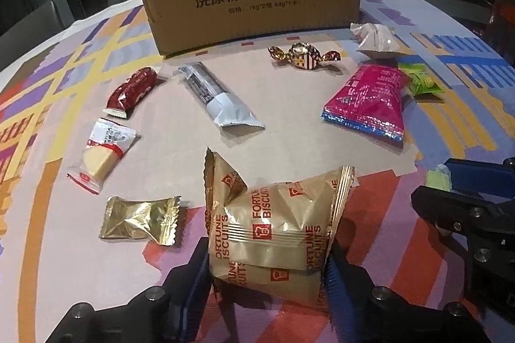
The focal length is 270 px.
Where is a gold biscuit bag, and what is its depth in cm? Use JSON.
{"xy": [271, 236], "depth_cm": 9.4}
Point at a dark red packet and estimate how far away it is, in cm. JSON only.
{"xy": [125, 98], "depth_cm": 20.1}
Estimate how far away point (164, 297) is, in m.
0.071
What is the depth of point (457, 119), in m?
0.176
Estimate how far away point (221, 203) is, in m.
0.101
